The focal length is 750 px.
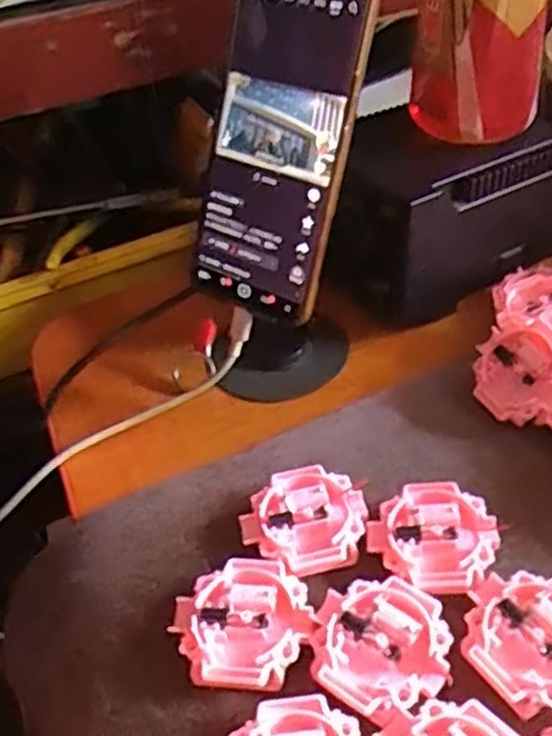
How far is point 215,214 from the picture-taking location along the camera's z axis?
39.5cm

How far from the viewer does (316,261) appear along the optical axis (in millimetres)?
368

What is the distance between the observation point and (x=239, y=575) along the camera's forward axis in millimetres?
318

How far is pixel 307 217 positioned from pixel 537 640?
8.34 inches

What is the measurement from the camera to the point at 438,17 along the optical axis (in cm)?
40.7

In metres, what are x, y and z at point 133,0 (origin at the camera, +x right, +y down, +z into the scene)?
(-0.079, -0.205, 0.423)

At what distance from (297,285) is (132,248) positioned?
0.642ft

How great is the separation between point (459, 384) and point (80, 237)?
0.312 metres

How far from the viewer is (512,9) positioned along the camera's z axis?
38.9cm

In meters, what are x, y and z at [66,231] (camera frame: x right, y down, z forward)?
(-0.152, -0.100, 0.561)

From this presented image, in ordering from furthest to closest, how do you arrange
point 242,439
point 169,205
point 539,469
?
point 169,205
point 242,439
point 539,469

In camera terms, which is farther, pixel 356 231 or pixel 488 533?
pixel 356 231

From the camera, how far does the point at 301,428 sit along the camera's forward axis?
40.2cm

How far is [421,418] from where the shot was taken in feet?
1.290

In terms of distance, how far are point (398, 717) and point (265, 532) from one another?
0.316ft

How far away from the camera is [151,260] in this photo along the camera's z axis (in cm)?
54.6

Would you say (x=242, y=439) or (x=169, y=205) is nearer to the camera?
(x=242, y=439)

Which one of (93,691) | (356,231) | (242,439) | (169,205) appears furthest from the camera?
(169,205)

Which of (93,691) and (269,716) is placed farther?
(93,691)

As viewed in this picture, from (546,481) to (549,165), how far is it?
0.199 meters

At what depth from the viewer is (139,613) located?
0.329m

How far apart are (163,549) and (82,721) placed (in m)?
0.076

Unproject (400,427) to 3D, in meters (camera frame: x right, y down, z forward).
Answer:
(0.066, 0.031, 0.390)
